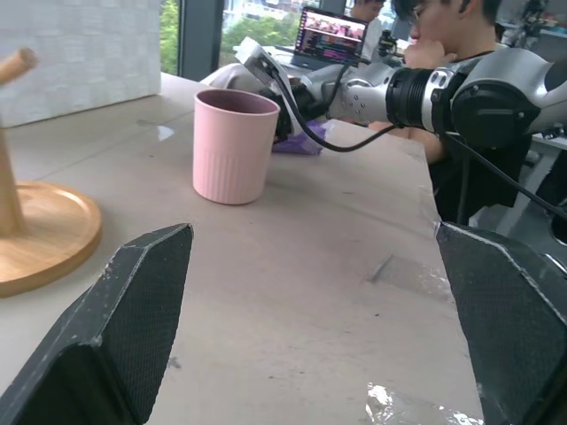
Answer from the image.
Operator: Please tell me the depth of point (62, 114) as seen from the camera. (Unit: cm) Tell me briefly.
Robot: Seen from the camera, point (62, 114) lies at a depth of 47.4 centimeters.
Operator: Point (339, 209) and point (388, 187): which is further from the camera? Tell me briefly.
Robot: Comparing point (339, 209) with point (388, 187), the object at greater depth is point (388, 187).
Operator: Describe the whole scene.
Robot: Two dark gripper fingers reach in over a pale tabletop that holds a pink cup, a wooden stand and something purple. Another robot arm with a dark cable stretches in from the right towards the cup. Behind it there are people, an open laptop and windows with greenery outside.
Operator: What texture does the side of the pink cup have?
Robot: Fine vertical ridges
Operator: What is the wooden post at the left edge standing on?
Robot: The wooden post is standing on a round wooden base.
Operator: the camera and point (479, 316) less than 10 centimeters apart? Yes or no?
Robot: Yes
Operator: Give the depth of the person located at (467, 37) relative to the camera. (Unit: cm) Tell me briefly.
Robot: Along the camera's viewing axis, the person located at (467, 37) is 82.6 centimeters out.
